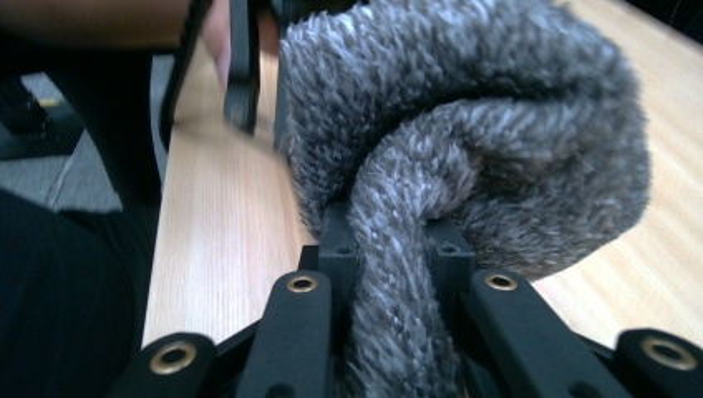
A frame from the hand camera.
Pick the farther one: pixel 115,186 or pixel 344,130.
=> pixel 115,186
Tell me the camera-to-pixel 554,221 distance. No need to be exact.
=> about 95 mm
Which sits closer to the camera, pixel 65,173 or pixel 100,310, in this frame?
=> pixel 100,310
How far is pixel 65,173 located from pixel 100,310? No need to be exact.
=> about 1145 mm
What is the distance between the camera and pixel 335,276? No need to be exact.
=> about 76 mm
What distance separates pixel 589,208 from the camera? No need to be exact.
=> about 92 mm
